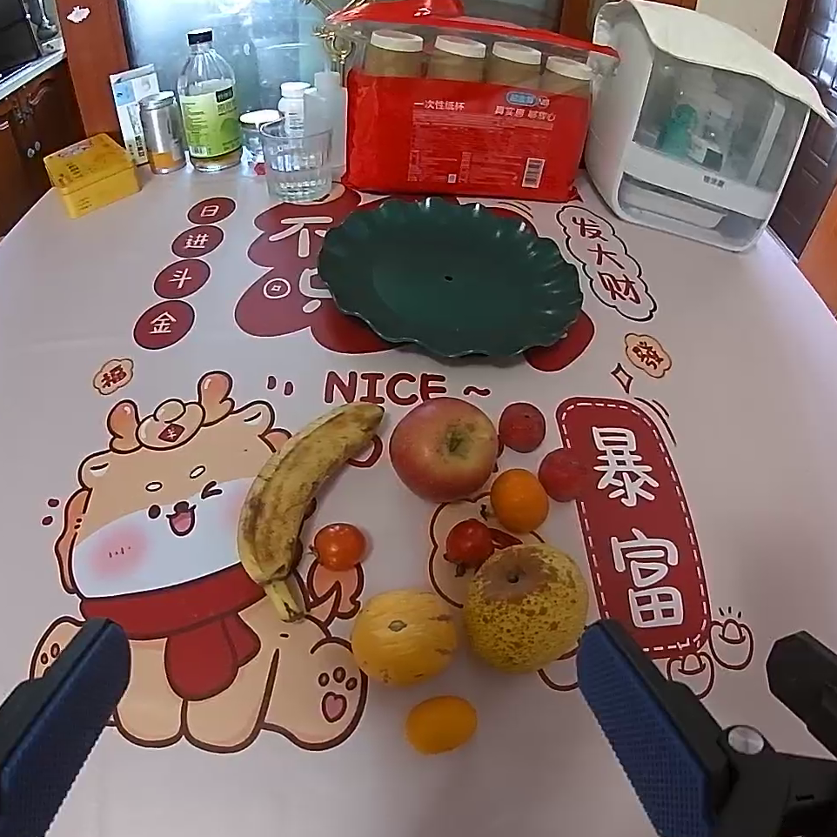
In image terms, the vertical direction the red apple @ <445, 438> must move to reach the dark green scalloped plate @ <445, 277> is up.
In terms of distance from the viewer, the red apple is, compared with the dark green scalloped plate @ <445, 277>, closer.
